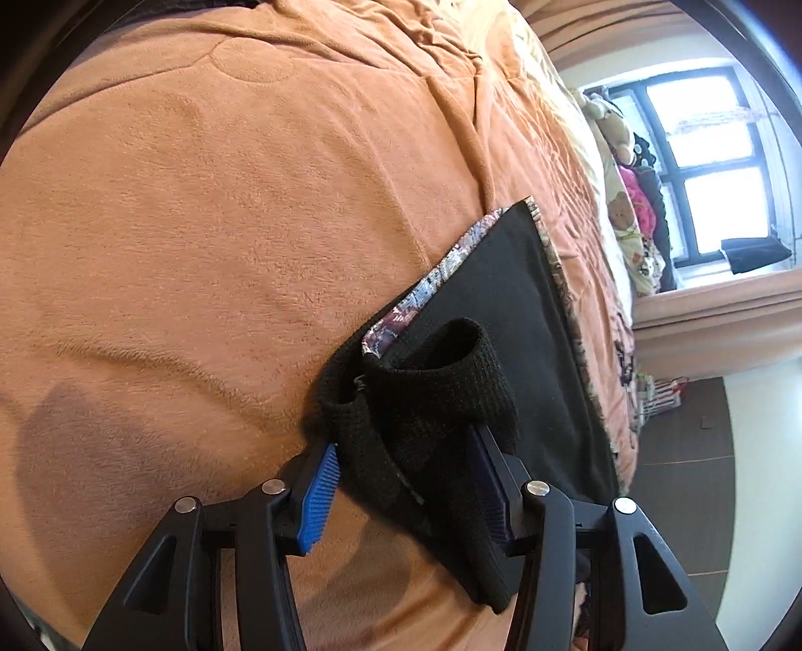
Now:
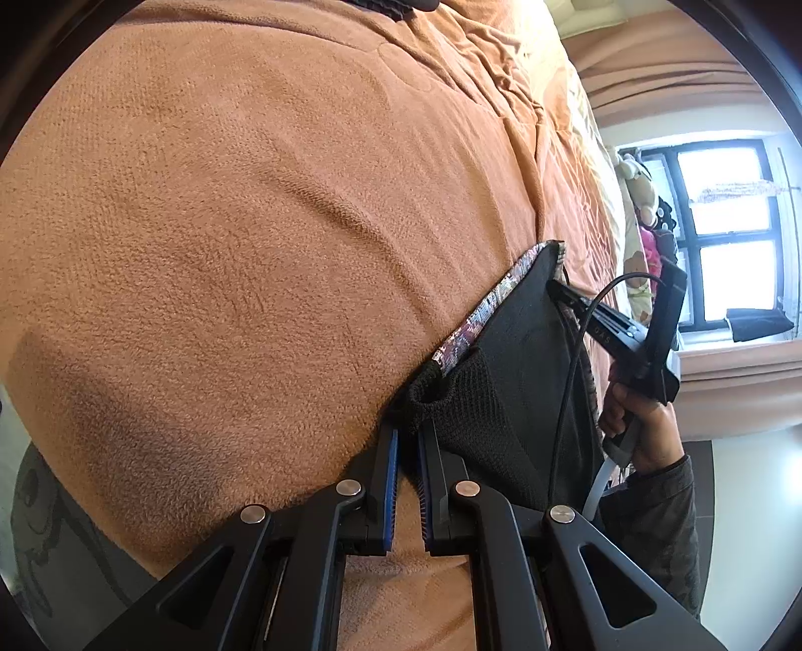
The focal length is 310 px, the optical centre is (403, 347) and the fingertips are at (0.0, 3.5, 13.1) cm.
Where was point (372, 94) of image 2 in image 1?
[180, 126]
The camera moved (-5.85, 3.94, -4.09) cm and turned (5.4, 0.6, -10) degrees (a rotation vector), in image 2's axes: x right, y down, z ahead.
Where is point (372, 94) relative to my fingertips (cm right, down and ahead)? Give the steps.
Same point in image 1: (180, 126)
Lens distortion: too large to triangulate
Depth ≈ 12.5 cm
Right of the camera ≈ -1.7 cm
Down from the camera ≈ -13.6 cm
Offset = (right, down, depth) - fingertips = (-1.7, -13.6, 12.5) - (0.0, 3.5, 13.1) = (-1.7, -17.1, -0.6) cm
Between the fingers? no
